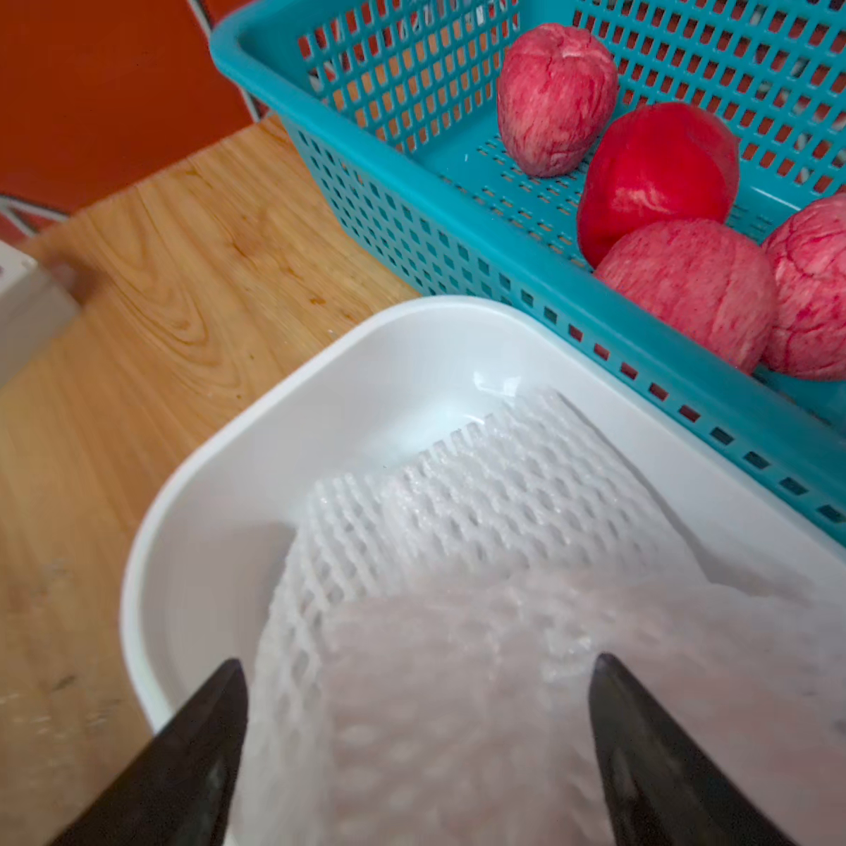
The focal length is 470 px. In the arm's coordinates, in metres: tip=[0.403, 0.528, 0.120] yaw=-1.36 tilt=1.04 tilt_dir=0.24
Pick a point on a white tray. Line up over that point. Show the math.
White tray: pixel (466, 347)
Spot straight below the gripper: (436, 709)
Offset right in the picture ≈ 0.015 m
Offset up in the picture ≈ 0.117 m
Picture right, in the arm's axes = (cos(yaw), sin(yaw)) = (cos(-1.36), sin(-1.36)) = (0.209, -0.978)
Picture up, in the arm's axes = (-sin(yaw), cos(yaw)) = (0.978, 0.209)
Move = offset right × picture right + offset up × picture up = 0.015 × (0.209, -0.978) + 0.117 × (0.978, 0.209) = (0.118, 0.010) m
New position = tip + move = (0.403, 0.528) + (0.118, 0.010) = (0.521, 0.538) m
Distance to move = √(0.118² + 0.010²) = 0.118 m
Lined up to begin with (within 0.02 m)? 0.118 ≥ 0.02, so no
